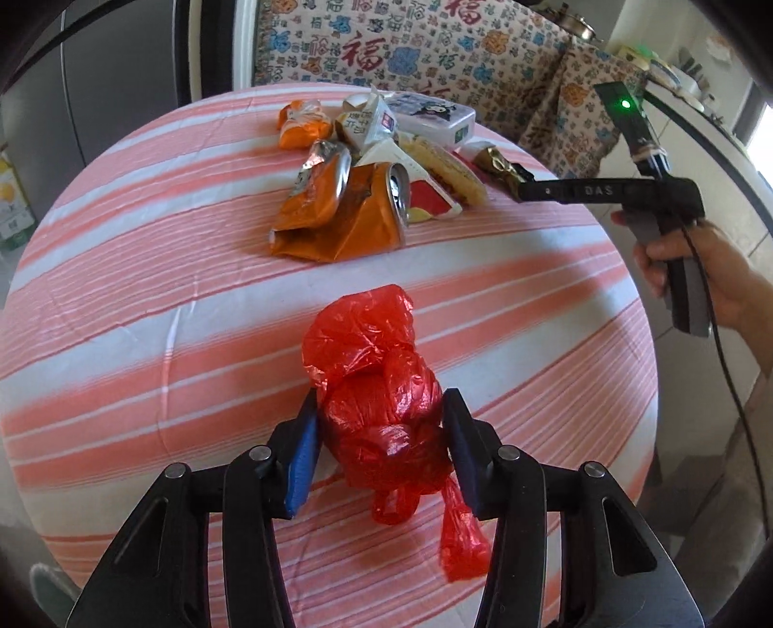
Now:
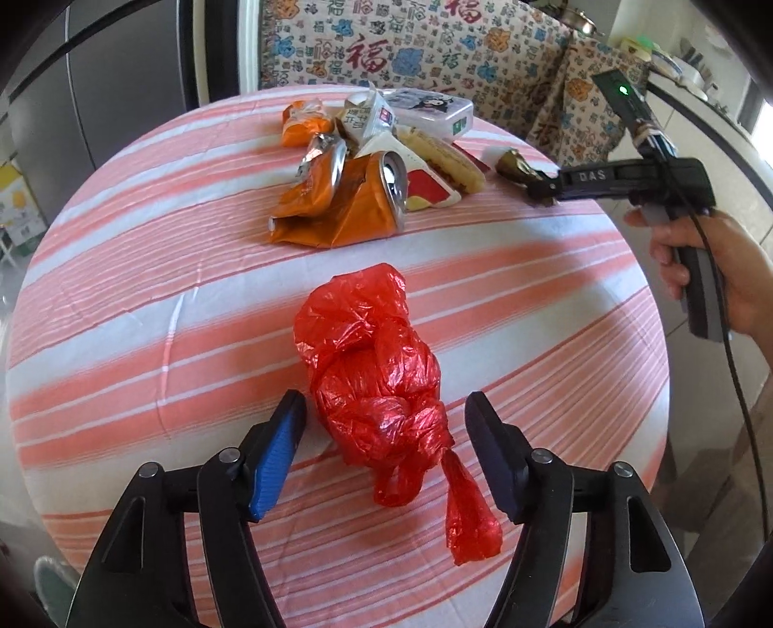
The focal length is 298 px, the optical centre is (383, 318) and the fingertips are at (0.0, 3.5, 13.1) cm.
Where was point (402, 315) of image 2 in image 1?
[410, 340]
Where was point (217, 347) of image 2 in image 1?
[219, 366]
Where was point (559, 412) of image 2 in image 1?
[554, 428]
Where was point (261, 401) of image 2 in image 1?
[267, 423]
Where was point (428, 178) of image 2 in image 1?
[430, 188]
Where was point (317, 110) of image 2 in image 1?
[316, 112]
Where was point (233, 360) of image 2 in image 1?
[236, 381]
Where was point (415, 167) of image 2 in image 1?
[417, 177]
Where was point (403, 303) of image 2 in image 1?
[410, 327]
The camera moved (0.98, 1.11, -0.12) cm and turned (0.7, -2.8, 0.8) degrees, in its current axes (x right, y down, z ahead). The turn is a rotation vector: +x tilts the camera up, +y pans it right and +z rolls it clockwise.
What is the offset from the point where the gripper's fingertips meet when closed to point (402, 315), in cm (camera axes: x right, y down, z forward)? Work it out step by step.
Match in image 1: (410, 340)
Lens distortion: small
With the camera's turn undone = (410, 340) rotated by (-0.7, 2.8, -0.8) degrees = (425, 343)
Parallax in y = 343 - 315 = 28 px
Pixels from centre = 343 - 318 = 25 px
Depth = (focal length * move down - pixels from centre * move ahead) / parallax = (298 * 1.11 - 25 * (-0.12)) / 28 = (330.78 - (-3)) / 28 = 333.78 / 28 = 11.9 cm
Right of the camera = (x - centre x) * depth / focal length = (402 - 383) * 11.9 / 298 = 0.8 cm
Down from the camera = (y - centre y) * depth / focal length = (315 - 318) * 11.9 / 298 = -0.1 cm
From the fingertips = (right, down, depth) - fingertips = (0.8, -0.1, 11.9) - (0.0, 3.5, 13.1) = (0.8, -3.6, -1.2) cm
Between the fingers? no
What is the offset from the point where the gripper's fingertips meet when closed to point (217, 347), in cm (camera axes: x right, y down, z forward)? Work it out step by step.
Match in image 1: (219, 366)
Lens distortion: too large to triangulate
Depth by eye ≈ 12.7 cm
Right of the camera ≈ -8.0 cm
Down from the camera ≈ 1.4 cm
From the fingertips = (right, down, depth) - fingertips = (-8.0, 1.4, 12.7) - (0.0, 3.5, 13.1) = (-8.0, -2.1, -0.4) cm
Between the fingers? no
